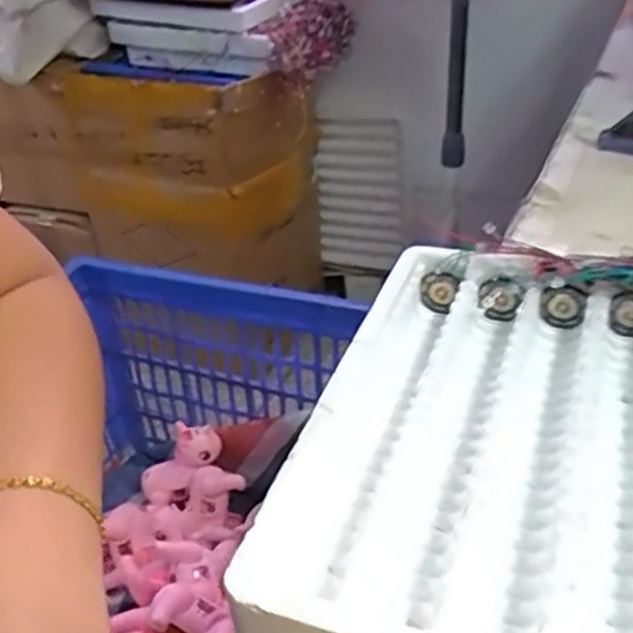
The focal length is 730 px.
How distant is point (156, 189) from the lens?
4.569 ft

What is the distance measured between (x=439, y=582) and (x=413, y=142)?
1311mm

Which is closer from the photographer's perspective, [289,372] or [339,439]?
[339,439]

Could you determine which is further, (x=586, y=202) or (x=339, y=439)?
(x=586, y=202)

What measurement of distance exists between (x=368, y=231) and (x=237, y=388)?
2.315 feet

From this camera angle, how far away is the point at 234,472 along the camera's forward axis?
1205 mm

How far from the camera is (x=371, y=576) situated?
279 mm

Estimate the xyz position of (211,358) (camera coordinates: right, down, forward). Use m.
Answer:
(-0.167, 0.066, 1.154)

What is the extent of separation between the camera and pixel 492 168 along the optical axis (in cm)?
128.5

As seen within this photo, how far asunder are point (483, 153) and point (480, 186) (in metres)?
0.083

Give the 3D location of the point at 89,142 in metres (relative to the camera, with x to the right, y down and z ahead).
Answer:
(-0.449, -0.346, 1.426)

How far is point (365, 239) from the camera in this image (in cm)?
176.1

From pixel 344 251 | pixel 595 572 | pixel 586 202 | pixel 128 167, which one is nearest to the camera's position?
pixel 595 572

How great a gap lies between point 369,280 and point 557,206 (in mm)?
1248

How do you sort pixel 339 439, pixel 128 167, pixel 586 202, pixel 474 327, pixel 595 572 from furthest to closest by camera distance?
1. pixel 128 167
2. pixel 586 202
3. pixel 474 327
4. pixel 339 439
5. pixel 595 572

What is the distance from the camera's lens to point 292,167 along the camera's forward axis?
133.7 cm

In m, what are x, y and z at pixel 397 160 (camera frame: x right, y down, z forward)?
(0.174, -0.334, 1.578)

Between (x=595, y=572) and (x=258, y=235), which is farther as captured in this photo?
(x=258, y=235)

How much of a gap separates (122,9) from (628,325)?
1222 millimetres

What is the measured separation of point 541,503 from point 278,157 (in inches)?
42.76

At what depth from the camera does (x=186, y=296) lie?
3.646ft

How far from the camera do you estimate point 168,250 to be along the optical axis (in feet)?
4.635

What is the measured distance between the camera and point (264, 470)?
46.73 inches
